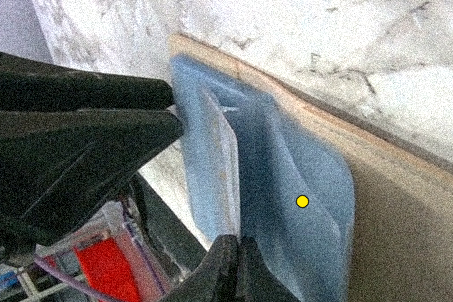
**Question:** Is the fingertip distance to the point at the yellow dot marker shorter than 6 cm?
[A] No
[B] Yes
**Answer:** B

